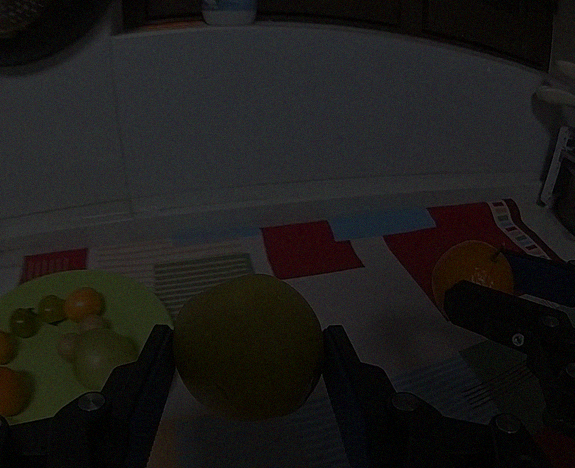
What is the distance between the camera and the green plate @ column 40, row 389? 22.5 cm
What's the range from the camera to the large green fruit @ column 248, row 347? 9.8 cm
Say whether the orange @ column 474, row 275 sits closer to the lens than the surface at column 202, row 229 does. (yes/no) yes
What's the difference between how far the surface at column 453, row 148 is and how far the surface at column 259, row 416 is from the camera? 39.2 cm
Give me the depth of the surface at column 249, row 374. 9.7 cm
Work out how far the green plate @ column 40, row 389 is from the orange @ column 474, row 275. 31.3 cm
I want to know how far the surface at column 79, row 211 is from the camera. 37.8 cm
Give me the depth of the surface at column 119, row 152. 36.0 cm
